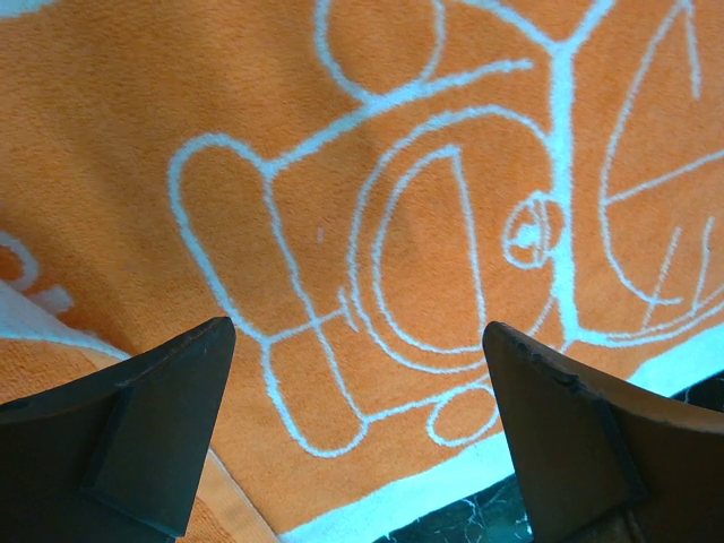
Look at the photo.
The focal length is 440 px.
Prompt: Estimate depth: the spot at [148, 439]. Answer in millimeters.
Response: Approximately 92mm.

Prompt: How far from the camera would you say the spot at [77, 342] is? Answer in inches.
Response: It's about 6.3in away.

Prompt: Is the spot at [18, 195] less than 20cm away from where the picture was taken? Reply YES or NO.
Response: YES

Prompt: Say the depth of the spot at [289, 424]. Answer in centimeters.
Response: About 21.0cm from the camera.

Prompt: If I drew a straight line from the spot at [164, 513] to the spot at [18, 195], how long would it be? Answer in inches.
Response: ~4.2in

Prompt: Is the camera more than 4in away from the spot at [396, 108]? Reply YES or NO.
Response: YES

